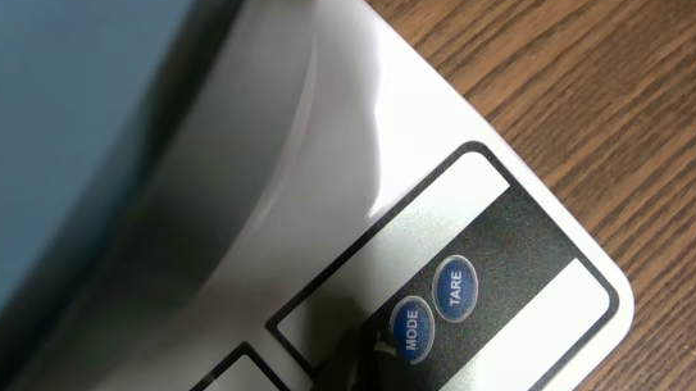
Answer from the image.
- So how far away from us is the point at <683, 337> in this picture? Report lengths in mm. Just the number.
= 107
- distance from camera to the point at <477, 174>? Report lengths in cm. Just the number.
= 10.1
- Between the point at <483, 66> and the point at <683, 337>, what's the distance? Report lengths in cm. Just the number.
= 9.6
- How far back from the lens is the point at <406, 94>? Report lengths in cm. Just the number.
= 10.5
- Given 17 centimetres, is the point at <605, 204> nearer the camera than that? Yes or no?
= Yes
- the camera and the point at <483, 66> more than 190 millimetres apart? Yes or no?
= No
